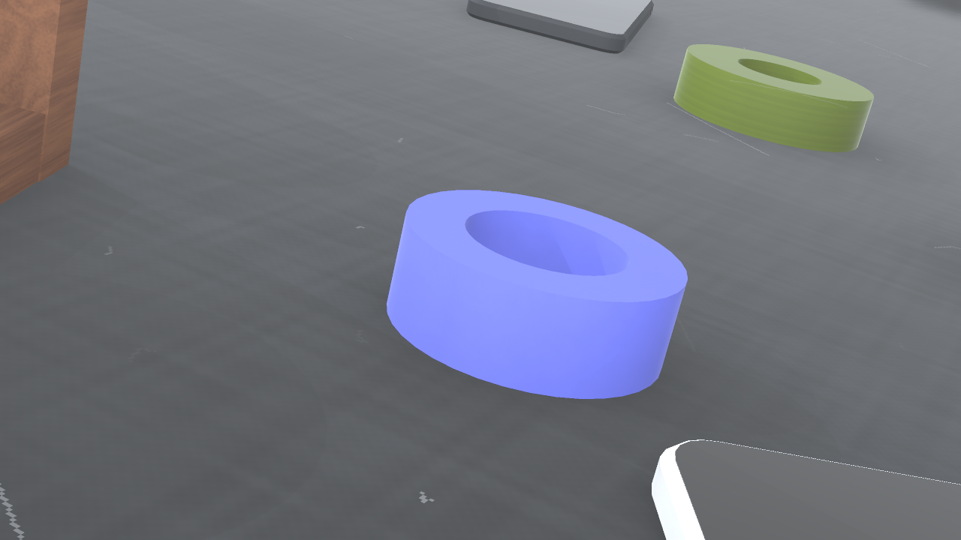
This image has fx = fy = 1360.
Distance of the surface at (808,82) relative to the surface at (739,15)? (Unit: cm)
roughly 27.4 centimeters
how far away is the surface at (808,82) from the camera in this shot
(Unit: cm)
roughly 51.1 centimeters
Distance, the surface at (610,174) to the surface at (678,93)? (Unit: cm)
roughly 12.6 centimeters
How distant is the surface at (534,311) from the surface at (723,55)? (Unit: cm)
roughly 30.0 centimeters
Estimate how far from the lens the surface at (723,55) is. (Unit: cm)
roughly 50.8 centimeters
